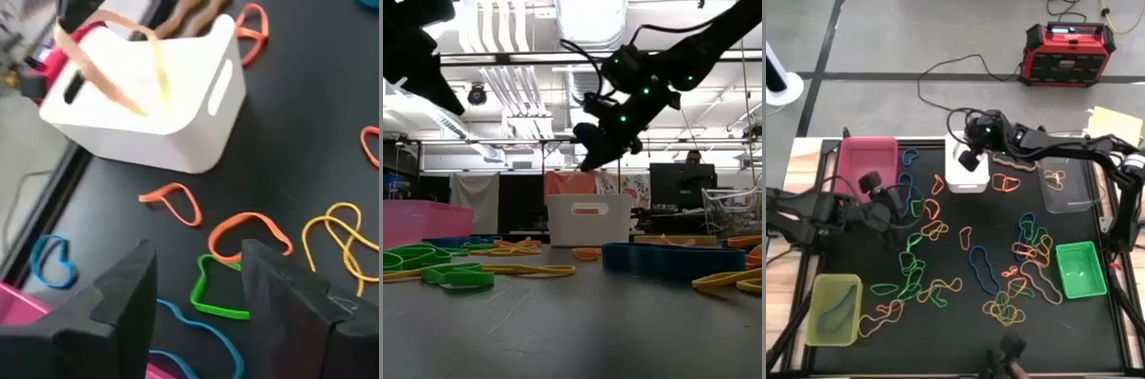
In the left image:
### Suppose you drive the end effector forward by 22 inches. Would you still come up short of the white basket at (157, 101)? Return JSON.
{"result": false}

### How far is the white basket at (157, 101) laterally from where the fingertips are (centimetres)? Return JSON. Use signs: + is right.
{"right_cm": -2.6}

